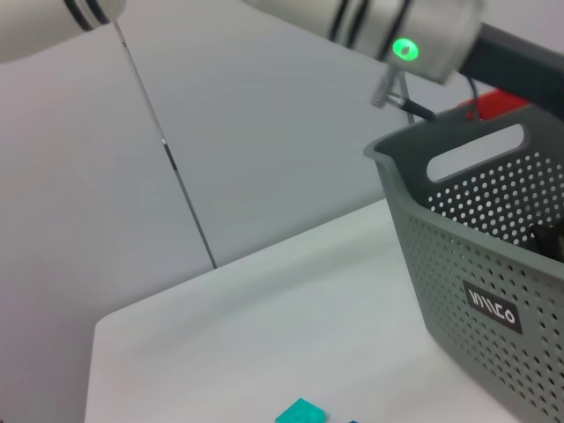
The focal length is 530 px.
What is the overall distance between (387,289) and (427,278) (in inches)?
7.14

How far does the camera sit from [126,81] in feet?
2.586

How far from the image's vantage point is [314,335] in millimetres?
581

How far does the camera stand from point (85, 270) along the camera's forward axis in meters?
0.855

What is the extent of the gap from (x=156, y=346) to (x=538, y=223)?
0.467 meters

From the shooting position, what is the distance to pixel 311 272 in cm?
72.4

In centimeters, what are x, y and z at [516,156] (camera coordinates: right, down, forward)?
(22.6, -5.7, 52.9)

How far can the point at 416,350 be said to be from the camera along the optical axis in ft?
1.644

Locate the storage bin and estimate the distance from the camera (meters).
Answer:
(476,265), 0.349 meters

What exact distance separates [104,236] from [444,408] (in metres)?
0.602

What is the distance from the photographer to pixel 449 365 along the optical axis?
467 mm

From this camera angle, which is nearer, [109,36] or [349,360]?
[349,360]

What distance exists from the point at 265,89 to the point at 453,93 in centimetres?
28.5

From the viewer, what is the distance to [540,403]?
1.113ft

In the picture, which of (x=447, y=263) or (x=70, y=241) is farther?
(x=70, y=241)

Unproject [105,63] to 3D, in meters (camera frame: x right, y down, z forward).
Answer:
(-0.261, -0.217, 0.775)

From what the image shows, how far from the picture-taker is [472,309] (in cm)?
38.1
